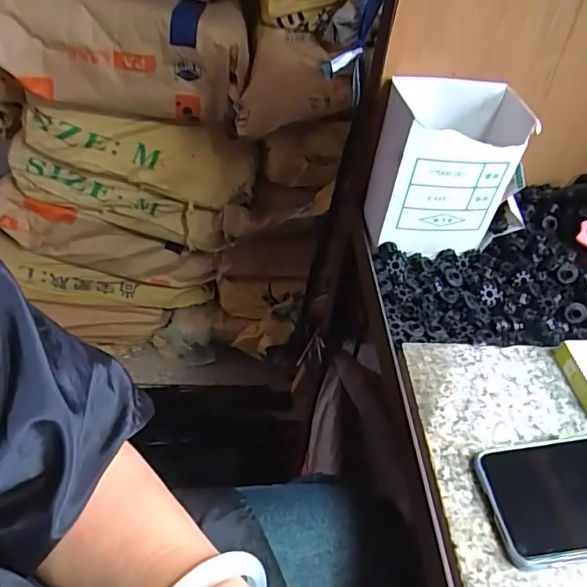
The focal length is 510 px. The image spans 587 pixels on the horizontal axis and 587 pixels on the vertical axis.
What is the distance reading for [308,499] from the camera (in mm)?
457

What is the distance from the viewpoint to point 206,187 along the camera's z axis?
1.06 m

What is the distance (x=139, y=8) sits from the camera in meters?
0.86

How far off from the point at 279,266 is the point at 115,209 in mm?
406

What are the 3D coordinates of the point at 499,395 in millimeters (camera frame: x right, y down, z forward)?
(163, 80, 406)

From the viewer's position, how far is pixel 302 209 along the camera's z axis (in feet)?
3.63

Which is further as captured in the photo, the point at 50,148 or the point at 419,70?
the point at 50,148

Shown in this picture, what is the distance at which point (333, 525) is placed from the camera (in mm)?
435

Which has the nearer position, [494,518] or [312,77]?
[494,518]

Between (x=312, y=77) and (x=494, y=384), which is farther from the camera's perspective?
(x=312, y=77)

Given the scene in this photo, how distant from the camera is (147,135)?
1.01 metres

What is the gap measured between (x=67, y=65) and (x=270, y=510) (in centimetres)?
82.5

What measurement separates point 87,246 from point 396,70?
0.93m

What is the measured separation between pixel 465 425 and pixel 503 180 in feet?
0.82

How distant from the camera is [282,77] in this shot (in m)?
0.91

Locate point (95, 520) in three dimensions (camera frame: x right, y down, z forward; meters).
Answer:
(-0.094, 0.108, 0.244)

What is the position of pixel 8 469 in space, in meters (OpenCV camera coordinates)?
(-0.121, 0.075, 0.218)

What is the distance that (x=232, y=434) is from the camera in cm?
124.3

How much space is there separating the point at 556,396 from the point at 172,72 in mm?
799

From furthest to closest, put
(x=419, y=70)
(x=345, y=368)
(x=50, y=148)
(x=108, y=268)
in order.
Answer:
(x=108, y=268)
(x=50, y=148)
(x=345, y=368)
(x=419, y=70)

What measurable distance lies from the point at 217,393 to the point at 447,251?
2.941 ft

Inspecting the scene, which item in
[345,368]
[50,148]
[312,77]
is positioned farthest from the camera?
[50,148]

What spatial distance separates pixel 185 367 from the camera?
137.4 cm
